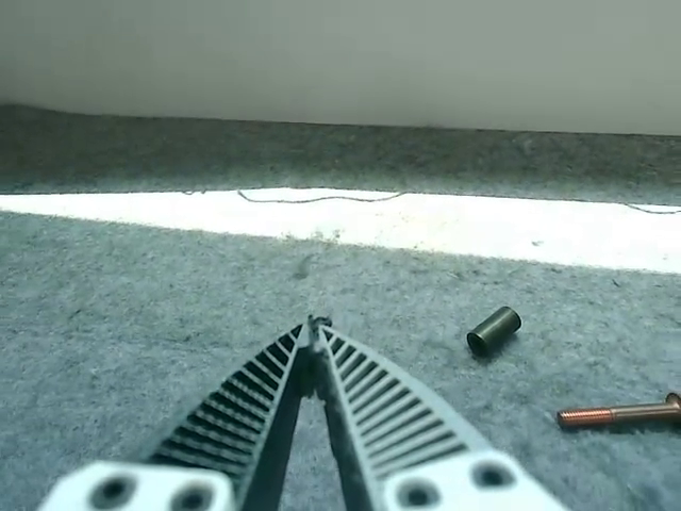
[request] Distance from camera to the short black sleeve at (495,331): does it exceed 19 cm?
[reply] yes
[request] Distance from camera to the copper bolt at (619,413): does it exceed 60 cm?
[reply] no
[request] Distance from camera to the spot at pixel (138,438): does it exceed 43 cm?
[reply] no
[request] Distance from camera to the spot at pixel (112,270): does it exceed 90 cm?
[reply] no
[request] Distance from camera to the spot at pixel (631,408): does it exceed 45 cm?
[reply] no
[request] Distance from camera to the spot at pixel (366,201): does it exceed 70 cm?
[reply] no
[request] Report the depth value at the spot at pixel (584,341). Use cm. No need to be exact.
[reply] roughly 31 cm
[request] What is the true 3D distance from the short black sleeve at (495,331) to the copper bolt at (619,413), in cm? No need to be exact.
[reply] roughly 8 cm
